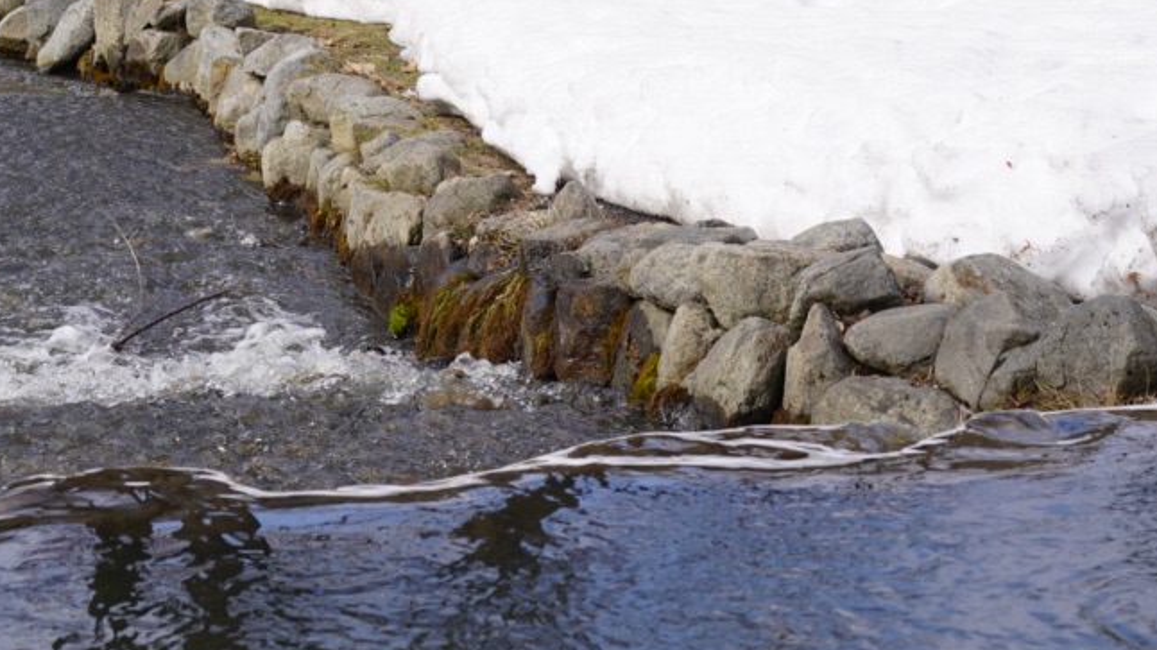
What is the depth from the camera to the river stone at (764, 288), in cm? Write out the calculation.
Opposite edges: (700, 258), (817, 258)
Actual size across the view ≈ 35.8 cm
Size in the image = 817 - 700 = 117 px
Focal length ≈ 2540 px
Distance from the camera = focal length * actual size / size in the image = 2540 * 35.8 / 117 = 777.2 cm
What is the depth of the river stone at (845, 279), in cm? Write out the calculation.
Opposite edges: (787, 312), (902, 292)
Actual size across the view ≈ 35.3 cm
Size in the image = sqrt((902 - 787)^2 + (312 - 292)^2) = 117 px
Distance from the camera = focal length * actual size / size in the image = 2540 * 35.3 / 117 = 766.3 cm
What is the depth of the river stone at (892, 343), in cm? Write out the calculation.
Opposite edges: (845, 332), (953, 314)
Actual size across the view ≈ 32.0 cm
Size in the image = sqrt((953 - 845)^2 + (332 - 314)^2) = 109 px
Distance from the camera = focal length * actual size / size in the image = 2540 * 32.0 / 109 = 745.7 cm
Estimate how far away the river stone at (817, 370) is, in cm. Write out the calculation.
Opposite edges: (839, 319), (787, 419)
Actual size across the view ≈ 33.2 cm
Size in the image = sqrt((839 - 787)^2 + (419 - 319)^2) = 113 px
Distance from the camera = focal length * actual size / size in the image = 2540 * 33.2 / 113 = 746.3 cm
